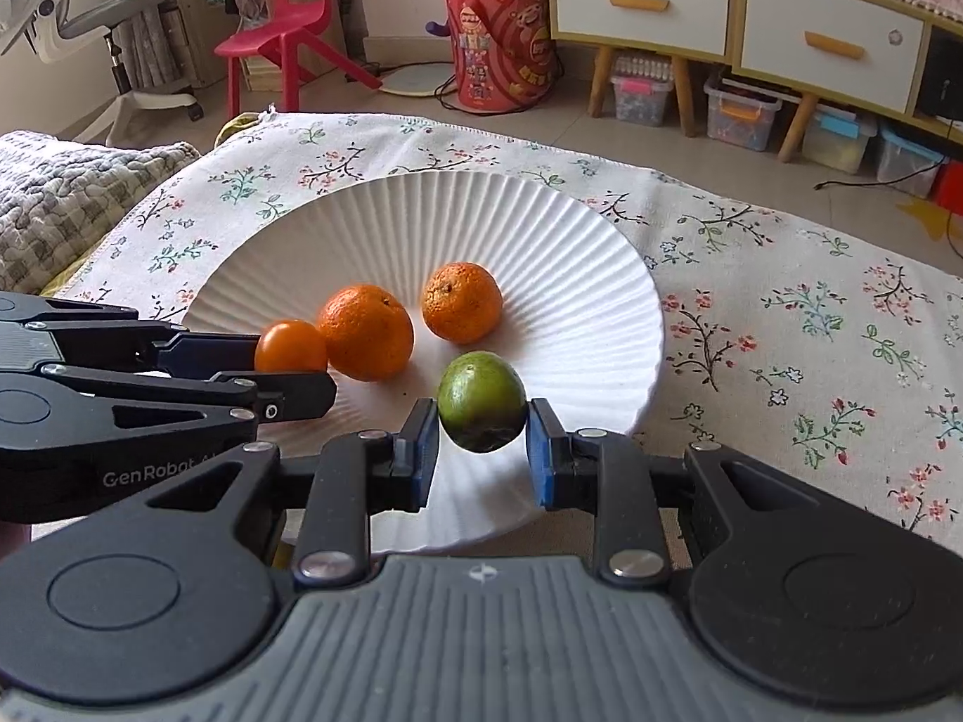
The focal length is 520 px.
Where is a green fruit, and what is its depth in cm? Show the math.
Position in the image: (483, 403)
Opposite edges: (470, 352), (492, 450)
Span in pixels = √((492 − 470)² + (450 − 352)²) = 100 px
Real span ≈ 2.8 cm
Depth = focal length × real span / span in pixels = 520 × 2.8 / 100 = 14.6 cm
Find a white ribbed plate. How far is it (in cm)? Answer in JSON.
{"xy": [580, 331], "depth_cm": 21.6}
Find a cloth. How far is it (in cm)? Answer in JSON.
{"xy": [865, 372], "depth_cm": 21.2}
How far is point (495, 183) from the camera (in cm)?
27.9
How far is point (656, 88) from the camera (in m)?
1.03
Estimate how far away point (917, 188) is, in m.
0.82
